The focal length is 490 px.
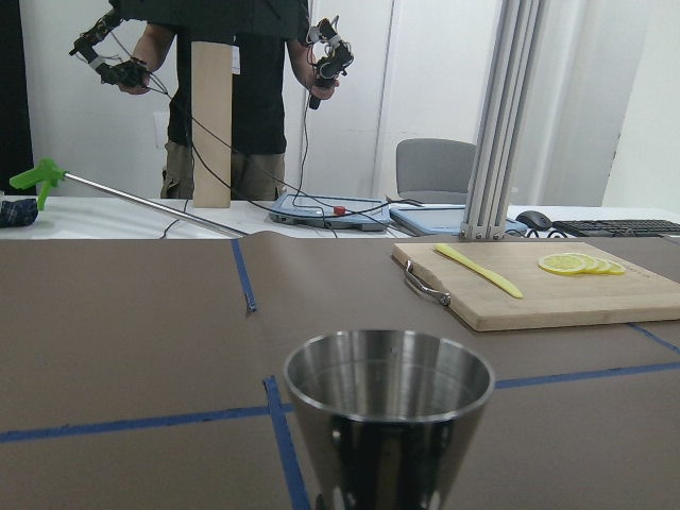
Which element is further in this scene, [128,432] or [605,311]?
[605,311]

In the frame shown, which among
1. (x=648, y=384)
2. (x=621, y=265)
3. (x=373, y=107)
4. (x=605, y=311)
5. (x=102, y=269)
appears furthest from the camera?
(x=373, y=107)

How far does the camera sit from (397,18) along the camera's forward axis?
100.67 inches

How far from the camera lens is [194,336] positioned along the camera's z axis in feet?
1.543

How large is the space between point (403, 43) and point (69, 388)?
2595 mm

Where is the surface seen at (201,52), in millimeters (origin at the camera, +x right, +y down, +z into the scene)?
(-327, -483, 1162)

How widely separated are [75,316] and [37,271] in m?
0.158

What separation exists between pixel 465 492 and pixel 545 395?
0.138 m

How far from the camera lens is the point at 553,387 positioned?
411 millimetres

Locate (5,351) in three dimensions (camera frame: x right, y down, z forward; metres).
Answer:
(-0.293, 0.082, 0.431)

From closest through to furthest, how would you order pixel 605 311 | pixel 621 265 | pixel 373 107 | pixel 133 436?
pixel 133 436 → pixel 605 311 → pixel 621 265 → pixel 373 107

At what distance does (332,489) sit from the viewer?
21.7 centimetres

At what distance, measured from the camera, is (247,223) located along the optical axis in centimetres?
122.2

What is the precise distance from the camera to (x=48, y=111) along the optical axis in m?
2.245

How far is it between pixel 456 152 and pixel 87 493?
2312 millimetres

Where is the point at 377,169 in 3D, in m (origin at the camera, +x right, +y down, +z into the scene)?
(0.208, -0.496, 2.771)

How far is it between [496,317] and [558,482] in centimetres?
20.7

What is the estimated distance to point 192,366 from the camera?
42.1 cm

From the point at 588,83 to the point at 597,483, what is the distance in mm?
2612

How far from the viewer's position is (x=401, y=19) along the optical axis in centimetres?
256.1

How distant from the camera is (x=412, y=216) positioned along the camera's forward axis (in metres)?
1.291

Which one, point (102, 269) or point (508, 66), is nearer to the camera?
point (102, 269)

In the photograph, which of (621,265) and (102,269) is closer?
(102,269)
